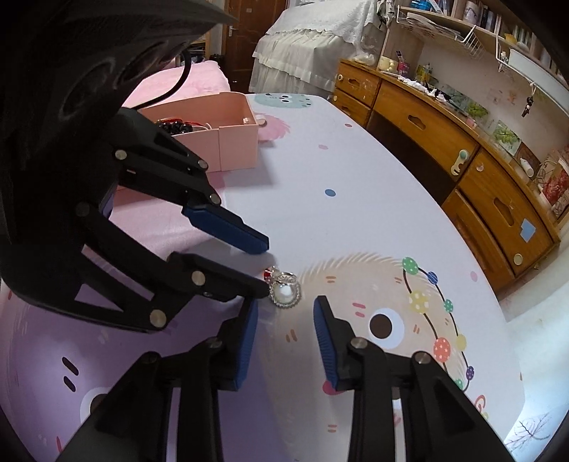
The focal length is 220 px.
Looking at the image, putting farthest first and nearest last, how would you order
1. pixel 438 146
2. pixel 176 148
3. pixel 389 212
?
pixel 438 146 > pixel 389 212 > pixel 176 148

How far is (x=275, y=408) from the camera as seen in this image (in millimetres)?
95

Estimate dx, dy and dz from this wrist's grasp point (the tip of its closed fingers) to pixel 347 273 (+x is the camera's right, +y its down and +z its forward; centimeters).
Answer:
(4.4, -1.6, 2.2)

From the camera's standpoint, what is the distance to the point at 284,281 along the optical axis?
0.141 metres

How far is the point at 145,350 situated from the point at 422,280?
210 millimetres

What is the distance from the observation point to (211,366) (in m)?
0.064

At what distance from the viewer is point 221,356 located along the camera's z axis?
0.228ft

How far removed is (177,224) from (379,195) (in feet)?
0.640

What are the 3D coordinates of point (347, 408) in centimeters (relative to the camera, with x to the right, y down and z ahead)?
(3.6, 9.6, 9.6)

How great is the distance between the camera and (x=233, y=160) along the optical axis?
19.5 centimetres

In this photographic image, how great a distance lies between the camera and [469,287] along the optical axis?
0.155m

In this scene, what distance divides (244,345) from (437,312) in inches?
5.98

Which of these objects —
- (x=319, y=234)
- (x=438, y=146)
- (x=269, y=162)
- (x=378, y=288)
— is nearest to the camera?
(x=378, y=288)

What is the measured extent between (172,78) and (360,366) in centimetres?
160.9

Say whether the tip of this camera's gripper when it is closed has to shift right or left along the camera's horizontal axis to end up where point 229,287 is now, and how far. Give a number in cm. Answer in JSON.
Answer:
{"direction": "left", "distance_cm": 3.0}

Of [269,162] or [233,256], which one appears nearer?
[233,256]

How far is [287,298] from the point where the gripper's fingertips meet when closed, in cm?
0.6

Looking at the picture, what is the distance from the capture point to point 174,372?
0.060 metres

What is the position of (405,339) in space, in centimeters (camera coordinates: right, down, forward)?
(8.4, 6.6, 12.4)

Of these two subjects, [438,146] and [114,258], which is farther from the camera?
[438,146]

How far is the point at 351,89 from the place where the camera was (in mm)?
804

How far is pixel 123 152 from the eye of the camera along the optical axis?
8.0cm

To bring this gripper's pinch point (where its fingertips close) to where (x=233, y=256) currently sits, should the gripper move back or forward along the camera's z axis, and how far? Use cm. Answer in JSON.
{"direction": "forward", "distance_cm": 2.0}

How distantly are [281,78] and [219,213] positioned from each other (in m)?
1.596

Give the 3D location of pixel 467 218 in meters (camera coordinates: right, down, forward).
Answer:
(0.538, -0.079, 0.471)
